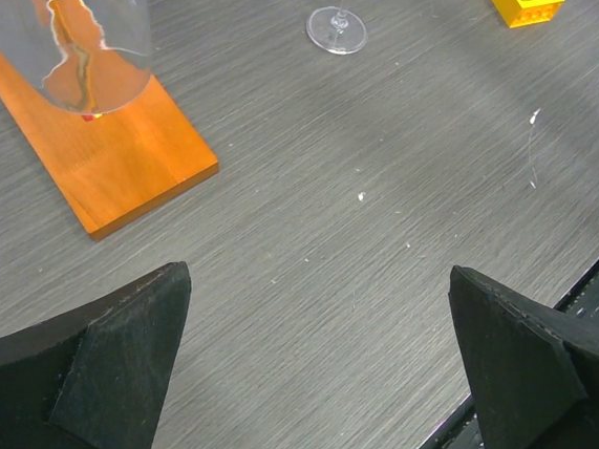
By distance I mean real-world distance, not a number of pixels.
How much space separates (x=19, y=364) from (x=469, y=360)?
0.108m

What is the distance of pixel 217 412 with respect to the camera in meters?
0.344

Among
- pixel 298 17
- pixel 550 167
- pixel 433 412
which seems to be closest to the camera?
pixel 433 412

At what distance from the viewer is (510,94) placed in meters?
0.495

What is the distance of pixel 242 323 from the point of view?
1.213 feet

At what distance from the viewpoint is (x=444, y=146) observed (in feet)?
1.501

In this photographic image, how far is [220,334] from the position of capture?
1.197ft

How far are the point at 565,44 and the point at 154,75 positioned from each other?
19.18 inches

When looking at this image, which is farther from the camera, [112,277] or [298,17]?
[298,17]

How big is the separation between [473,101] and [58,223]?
42.5 centimetres

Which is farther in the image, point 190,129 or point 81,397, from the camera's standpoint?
point 190,129

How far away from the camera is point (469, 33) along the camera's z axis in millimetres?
523

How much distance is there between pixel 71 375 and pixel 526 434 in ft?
0.294

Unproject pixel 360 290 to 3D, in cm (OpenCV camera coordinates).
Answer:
(5.3, 5.7, 39.1)

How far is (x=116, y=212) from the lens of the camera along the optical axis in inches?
14.67

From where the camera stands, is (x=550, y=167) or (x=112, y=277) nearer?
(x=112, y=277)

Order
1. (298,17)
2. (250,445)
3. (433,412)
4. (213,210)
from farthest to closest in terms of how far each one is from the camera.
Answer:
(298,17) → (213,210) → (433,412) → (250,445)

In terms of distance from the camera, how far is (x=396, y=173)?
43.9 cm

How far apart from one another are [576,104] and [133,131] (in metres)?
0.480

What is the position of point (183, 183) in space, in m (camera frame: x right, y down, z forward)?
(-0.099, -0.035, 0.392)

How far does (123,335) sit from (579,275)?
1.459 feet

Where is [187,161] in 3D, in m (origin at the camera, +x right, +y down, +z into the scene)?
(-0.096, -0.055, 0.396)

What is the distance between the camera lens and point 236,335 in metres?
0.366
